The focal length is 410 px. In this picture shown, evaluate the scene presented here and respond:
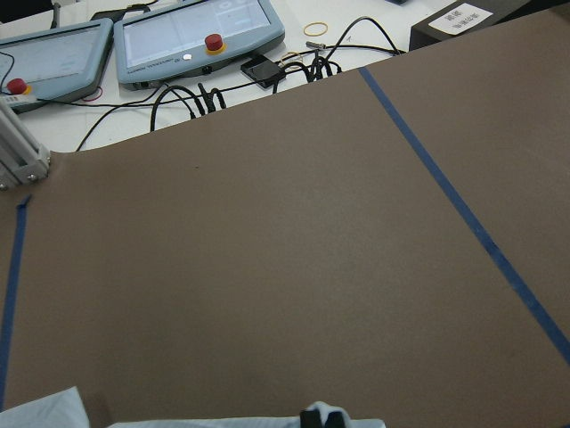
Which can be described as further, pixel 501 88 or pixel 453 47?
pixel 453 47

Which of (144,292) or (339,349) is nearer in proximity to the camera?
(339,349)

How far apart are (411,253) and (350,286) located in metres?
0.06

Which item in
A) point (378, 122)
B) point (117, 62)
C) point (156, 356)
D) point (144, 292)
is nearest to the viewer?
point (156, 356)

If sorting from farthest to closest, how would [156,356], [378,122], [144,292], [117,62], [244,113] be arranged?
[117,62] → [244,113] → [378,122] → [144,292] → [156,356]

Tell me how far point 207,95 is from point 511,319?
41.3 centimetres

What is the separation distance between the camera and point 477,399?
0.27m

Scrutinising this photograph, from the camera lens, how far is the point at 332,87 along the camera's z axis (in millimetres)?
478

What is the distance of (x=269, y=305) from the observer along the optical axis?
0.33 meters

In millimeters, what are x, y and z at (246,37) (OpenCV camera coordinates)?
(-68, -300, 703)

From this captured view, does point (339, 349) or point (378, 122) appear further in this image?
point (378, 122)

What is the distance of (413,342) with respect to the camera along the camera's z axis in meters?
0.29

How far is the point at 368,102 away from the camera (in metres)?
0.46

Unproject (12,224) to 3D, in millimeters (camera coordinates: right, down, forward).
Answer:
(-279, 12, 418)

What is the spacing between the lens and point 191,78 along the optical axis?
2.310 feet

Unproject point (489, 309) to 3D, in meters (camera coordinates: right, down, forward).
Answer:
(0.148, 0.071, 0.300)

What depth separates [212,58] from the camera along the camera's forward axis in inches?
26.89

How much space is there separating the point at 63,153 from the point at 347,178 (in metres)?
0.32

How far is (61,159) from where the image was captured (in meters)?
0.46

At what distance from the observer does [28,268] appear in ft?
1.25

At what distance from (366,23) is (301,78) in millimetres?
183

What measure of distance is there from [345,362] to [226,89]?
47.2 cm

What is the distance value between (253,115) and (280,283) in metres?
0.22
